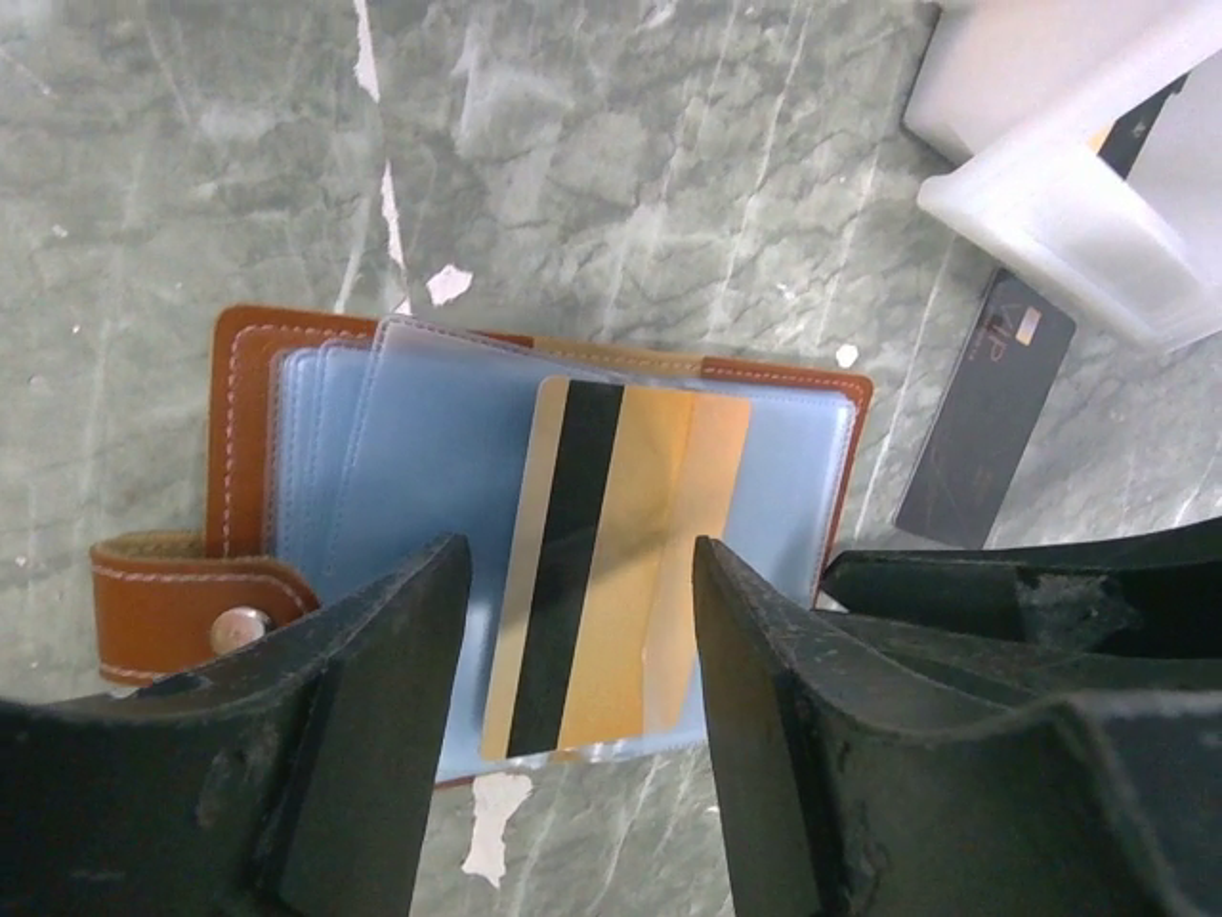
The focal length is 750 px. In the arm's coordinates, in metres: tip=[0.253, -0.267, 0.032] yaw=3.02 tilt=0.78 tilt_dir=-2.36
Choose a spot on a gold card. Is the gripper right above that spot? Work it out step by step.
Gold card: pixel (611, 564)
Going straight down, the gripper lands at: (588, 539)
Error right in the image ≈ 0.006 m
Error up in the image ≈ -0.007 m
Image right, in the arm's axes = (cos(yaw), sin(yaw)) = (cos(3.02), sin(3.02)) = (-0.993, 0.121)
Image up, in the arm's axes = (-sin(yaw), cos(yaw)) = (-0.121, -0.993)
Move = error right × image right + error up × image up = 0.006 × (-0.993, 0.121) + (-0.007) × (-0.121, -0.993) = (-0.005, 0.008) m
Target = tip + move = (0.253, -0.267) + (-0.005, 0.008) = (0.248, -0.259) m
Distance to move = √((-0.005)² + 0.008²) = 0.009 m
Lined up (within 0.02 m)? 0.009 < 0.02, so yes
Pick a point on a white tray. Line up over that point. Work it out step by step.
White tray: pixel (1041, 182)
Going straight down, the gripper lands at: (588, 539)
Error right in the image ≈ 0.095 m
Error up in the image ≈ 0.072 m
Image right, in the arm's axes = (cos(yaw), sin(yaw)) = (cos(3.02), sin(3.02)) = (-0.993, 0.121)
Image up, in the arm's axes = (-sin(yaw), cos(yaw)) = (-0.121, -0.993)
Move = error right × image right + error up × image up = 0.095 × (-0.993, 0.121) + 0.072 × (-0.121, -0.993) = (-0.103, -0.060) m
Target = tip + move = (0.253, -0.267) + (-0.103, -0.060) = (0.150, -0.327) m
Distance to move = √((-0.103)² + (-0.060)²) = 0.119 m
Lined up before moving (within 0.02 m)? 0.119 ≥ 0.02, so no
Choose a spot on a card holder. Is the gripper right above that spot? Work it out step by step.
Card holder: pixel (249, 383)
Going straight down, the gripper lands at: (588, 539)
Error right in the image ≈ -0.060 m
Error up in the image ≈ 0.037 m
Image right, in the arm's axes = (cos(yaw), sin(yaw)) = (cos(3.02), sin(3.02)) = (-0.993, 0.121)
Image up, in the arm's axes = (-sin(yaw), cos(yaw)) = (-0.121, -0.993)
Move = error right × image right + error up × image up = -0.060 × (-0.993, 0.121) + 0.037 × (-0.121, -0.993) = (0.055, -0.044) m
Target = tip + move = (0.253, -0.267) + (0.055, -0.044) = (0.308, -0.311) m
Distance to move = √(0.055² + (-0.044)²) = 0.070 m
Lined up (within 0.02 m)? 0.070 ≥ 0.02, so no
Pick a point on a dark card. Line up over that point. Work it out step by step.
Dark card: pixel (1152, 119)
Going straight down, the gripper lands at: (588, 539)
Error right in the image ≈ 0.198 m
Error up in the image ≈ 0.096 m
Image right, in the arm's axes = (cos(yaw), sin(yaw)) = (cos(3.02), sin(3.02)) = (-0.993, 0.121)
Image up, in the arm's axes = (-sin(yaw), cos(yaw)) = (-0.121, -0.993)
Move = error right × image right + error up × image up = 0.198 × (-0.993, 0.121) + 0.096 × (-0.121, -0.993) = (-0.208, -0.071) m
Target = tip + move = (0.253, -0.267) + (-0.208, -0.071) = (0.045, -0.338) m
Distance to move = √((-0.208)² + (-0.071)²) = 0.220 m
Lined up before moving (within 0.02 m)? 0.220 ≥ 0.02, so no
